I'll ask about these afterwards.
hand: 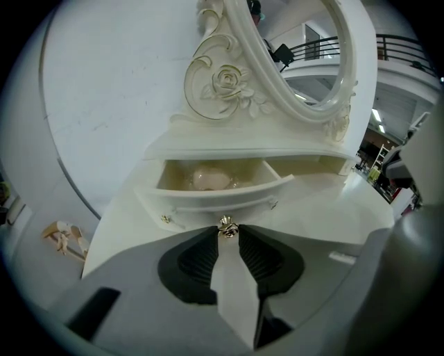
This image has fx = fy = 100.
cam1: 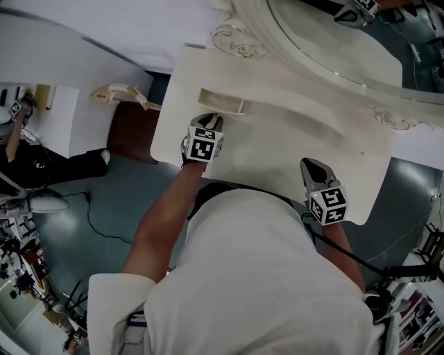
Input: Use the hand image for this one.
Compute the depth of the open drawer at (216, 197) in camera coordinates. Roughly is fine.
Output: 10 centimeters
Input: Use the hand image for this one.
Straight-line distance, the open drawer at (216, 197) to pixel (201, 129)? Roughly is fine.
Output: 16 centimeters
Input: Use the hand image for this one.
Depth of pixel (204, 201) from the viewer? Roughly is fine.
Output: 10 centimeters
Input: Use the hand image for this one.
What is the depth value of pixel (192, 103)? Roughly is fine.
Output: 18 centimeters
